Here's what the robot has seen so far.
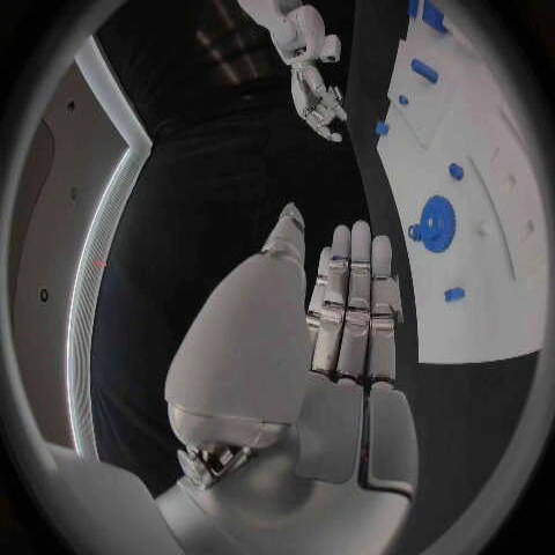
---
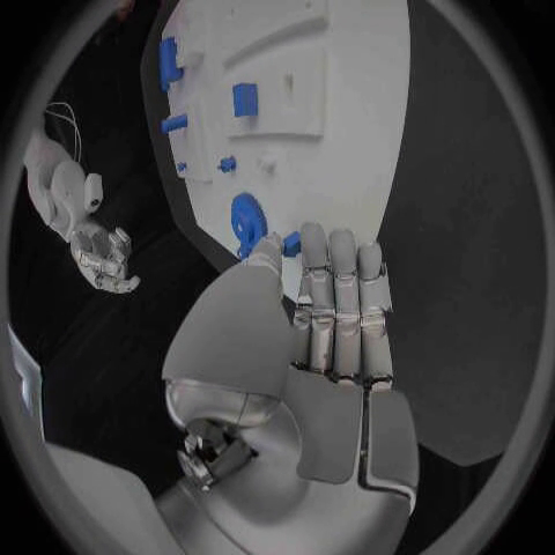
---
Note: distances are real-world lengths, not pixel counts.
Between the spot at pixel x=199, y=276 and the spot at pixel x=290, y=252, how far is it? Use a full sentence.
The Euclidean distance from the spot at pixel x=290, y=252 to the spot at pixel x=199, y=276 measures 81.3 centimeters.
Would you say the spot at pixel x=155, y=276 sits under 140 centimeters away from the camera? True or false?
true
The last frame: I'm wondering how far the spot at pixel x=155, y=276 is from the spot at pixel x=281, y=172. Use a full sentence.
Going straight from the spot at pixel x=281, y=172 to the spot at pixel x=155, y=276 covers 102.5 centimeters.
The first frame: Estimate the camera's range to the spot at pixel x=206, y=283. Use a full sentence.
The z-distance from the camera to the spot at pixel x=206, y=283 is 65.3 centimeters.
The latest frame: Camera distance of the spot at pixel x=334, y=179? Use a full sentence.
The spot at pixel x=334, y=179 sits 10.3 centimeters from the camera.
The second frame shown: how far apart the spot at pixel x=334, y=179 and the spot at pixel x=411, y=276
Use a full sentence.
The distance of the spot at pixel x=334, y=179 from the spot at pixel x=411, y=276 is about 8.4 centimeters.
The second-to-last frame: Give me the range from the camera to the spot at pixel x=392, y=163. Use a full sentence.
The spot at pixel x=392, y=163 appears at a camera distance of 24.4 centimeters.
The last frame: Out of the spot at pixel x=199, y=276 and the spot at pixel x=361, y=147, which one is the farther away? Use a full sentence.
Ranking the spot at pixel x=199, y=276 and the spot at pixel x=361, y=147 by depth, the farther comes out as the spot at pixel x=199, y=276.
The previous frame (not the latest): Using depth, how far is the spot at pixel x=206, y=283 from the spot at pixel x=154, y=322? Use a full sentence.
As the crow flies, the spot at pixel x=206, y=283 to the spot at pixel x=154, y=322 is 30.7 centimeters.
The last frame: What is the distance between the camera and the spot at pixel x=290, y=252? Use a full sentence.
Measured from the camera, the spot at pixel x=290, y=252 is 13.7 centimeters away.
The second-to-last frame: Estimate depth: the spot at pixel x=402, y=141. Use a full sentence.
The spot at pixel x=402, y=141 is at a depth of 19.5 centimeters.
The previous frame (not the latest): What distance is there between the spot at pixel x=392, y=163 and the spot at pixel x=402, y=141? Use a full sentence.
From the spot at pixel x=392, y=163 to the spot at pixel x=402, y=141 it is 5.1 centimeters.
